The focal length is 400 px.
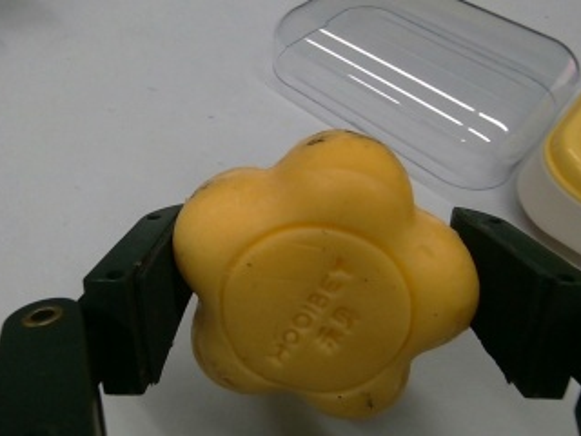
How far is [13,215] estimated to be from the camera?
0.15m

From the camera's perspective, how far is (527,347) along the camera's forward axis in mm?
72

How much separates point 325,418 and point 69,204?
12.4 centimetres

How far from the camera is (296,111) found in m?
0.19

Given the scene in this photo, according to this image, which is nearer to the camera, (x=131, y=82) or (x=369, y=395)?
(x=369, y=395)

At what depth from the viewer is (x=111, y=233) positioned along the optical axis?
0.15 metres

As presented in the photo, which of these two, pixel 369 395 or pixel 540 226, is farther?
pixel 540 226

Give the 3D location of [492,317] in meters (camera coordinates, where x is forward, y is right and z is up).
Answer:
(0.080, 0.041, -0.020)

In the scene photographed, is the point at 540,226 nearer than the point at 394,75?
Yes

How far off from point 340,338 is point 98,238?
0.11 metres

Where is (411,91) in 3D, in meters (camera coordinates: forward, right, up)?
(0.199, 0.061, 0.064)

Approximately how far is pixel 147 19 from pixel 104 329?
0.705ft

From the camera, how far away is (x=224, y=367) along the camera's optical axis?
3.13 inches

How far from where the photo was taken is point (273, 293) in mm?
72

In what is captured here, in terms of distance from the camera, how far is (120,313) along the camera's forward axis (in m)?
0.07

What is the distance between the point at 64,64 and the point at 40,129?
0.156ft

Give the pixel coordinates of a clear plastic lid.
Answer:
(429, 86)

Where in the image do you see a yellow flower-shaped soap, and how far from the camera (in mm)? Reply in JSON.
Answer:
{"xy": [327, 273], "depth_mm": 71}

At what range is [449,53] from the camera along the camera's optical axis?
218 millimetres
